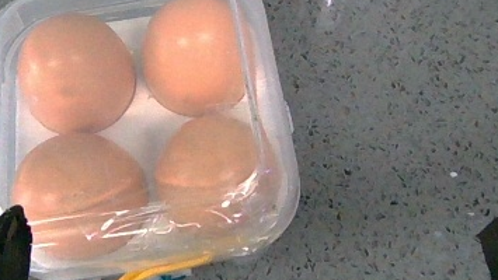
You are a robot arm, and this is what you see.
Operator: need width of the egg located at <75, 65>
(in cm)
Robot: 4.0 cm.
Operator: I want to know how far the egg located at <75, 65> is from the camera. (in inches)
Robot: 7.4 in.
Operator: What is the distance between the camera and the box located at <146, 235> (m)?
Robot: 0.176 m.
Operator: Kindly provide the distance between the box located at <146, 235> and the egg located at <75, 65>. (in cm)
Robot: 6.1 cm.
